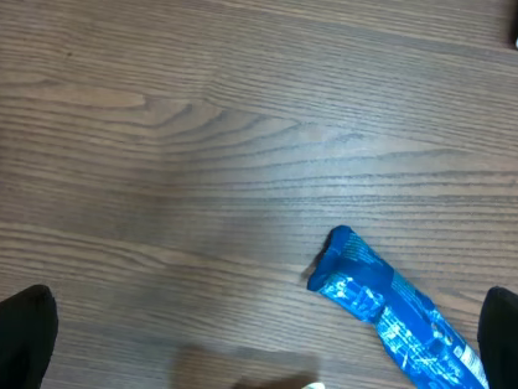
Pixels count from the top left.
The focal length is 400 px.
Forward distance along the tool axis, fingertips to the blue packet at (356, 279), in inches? 6.6in or so.
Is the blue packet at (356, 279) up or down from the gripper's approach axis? It's down.
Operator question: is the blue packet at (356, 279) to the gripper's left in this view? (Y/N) N
